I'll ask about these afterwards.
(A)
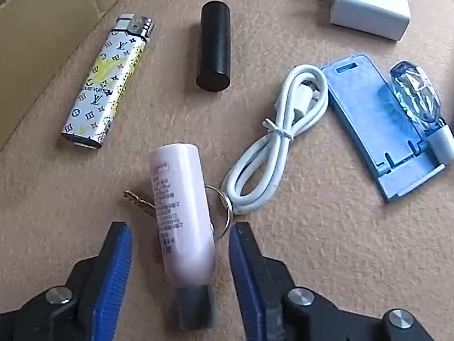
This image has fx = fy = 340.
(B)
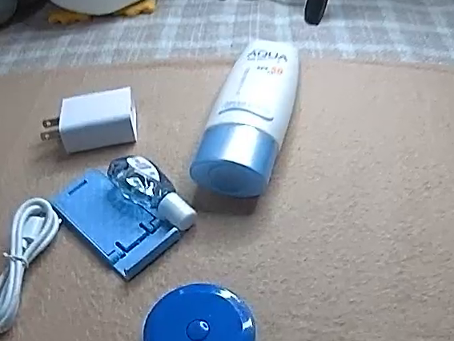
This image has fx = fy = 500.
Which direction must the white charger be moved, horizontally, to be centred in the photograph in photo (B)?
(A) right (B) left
A
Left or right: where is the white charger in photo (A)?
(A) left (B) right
B
